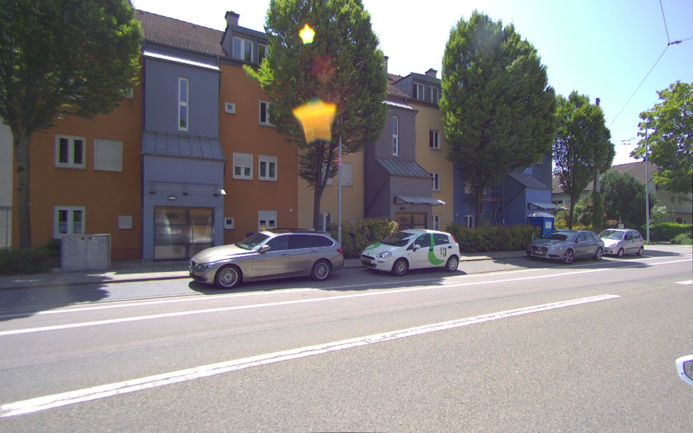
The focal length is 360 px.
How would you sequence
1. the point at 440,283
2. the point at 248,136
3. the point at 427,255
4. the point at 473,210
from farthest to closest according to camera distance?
the point at 473,210, the point at 248,136, the point at 427,255, the point at 440,283

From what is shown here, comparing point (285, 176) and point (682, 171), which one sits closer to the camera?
point (285, 176)

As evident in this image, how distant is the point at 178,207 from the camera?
45.5ft

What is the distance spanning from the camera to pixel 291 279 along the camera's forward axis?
10577 mm

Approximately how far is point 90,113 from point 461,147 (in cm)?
1746

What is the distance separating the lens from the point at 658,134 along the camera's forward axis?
121 ft

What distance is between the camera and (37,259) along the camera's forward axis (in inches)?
409

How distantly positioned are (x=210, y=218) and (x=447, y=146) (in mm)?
14785

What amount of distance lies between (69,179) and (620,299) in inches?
716

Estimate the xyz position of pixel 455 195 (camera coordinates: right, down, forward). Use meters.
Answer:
(7.32, -1.59, 24.52)

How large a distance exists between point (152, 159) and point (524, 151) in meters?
18.5

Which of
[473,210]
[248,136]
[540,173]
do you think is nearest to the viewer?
[248,136]

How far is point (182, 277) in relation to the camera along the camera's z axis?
33.6ft

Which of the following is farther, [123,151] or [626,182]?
[626,182]

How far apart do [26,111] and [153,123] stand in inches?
169

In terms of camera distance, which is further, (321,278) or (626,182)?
(626,182)

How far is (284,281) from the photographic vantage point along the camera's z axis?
10.3m

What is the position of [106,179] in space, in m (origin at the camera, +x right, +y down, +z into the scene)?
(-10.08, -1.58, 14.78)

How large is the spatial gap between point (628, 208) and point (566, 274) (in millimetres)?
28995

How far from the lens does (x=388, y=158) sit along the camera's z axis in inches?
799

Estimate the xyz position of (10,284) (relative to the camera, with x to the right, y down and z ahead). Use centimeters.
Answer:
(-816, 151, 856)

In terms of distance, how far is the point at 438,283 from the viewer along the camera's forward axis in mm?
9408

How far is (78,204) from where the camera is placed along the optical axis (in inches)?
565
